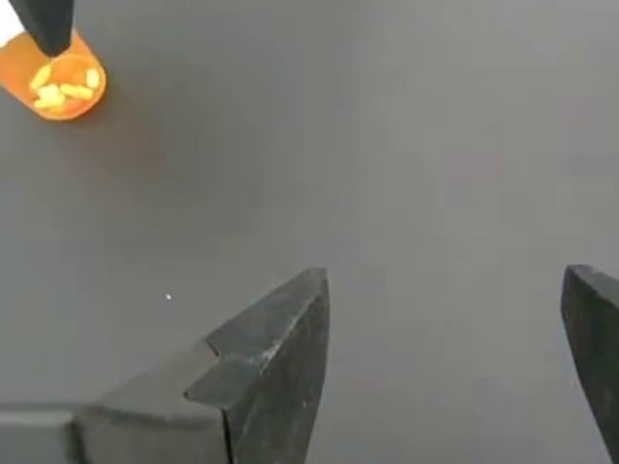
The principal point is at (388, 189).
(1) From the gripper camera's point of view, where exactly is the bottle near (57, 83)? Please answer with x, y, z in centimeters using the axes x right, y down, z forward.
Solution: -15.1, -4.8, 25.6
